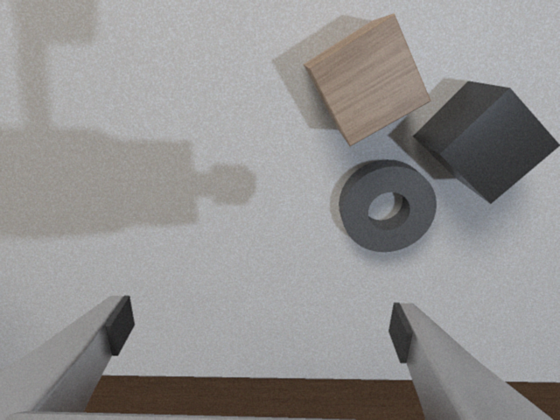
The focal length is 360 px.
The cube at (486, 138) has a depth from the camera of two hundred twenty-three millimetres.
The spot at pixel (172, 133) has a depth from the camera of two hundred seventy-six millimetres.
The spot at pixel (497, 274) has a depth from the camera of three hundred twenty-four millimetres.
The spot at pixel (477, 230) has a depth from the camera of three hundred seven millimetres.
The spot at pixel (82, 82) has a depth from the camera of two hundred sixty-one millimetres.
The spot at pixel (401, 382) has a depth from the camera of one thousand three hundred fifty-seven millimetres.
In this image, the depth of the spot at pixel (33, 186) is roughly two hundred ninety-four millimetres.
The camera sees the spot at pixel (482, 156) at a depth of two hundred twenty-eight millimetres.
